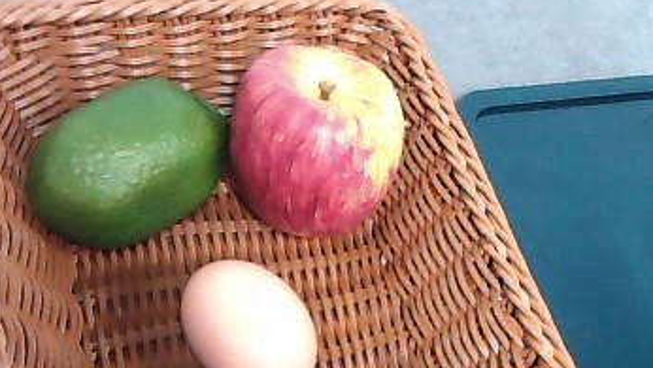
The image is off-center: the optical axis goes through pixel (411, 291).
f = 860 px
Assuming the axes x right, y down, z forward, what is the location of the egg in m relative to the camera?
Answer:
(-0.057, 0.014, 0.304)
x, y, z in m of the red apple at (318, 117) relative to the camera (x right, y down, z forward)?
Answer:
(-0.035, -0.066, 0.324)
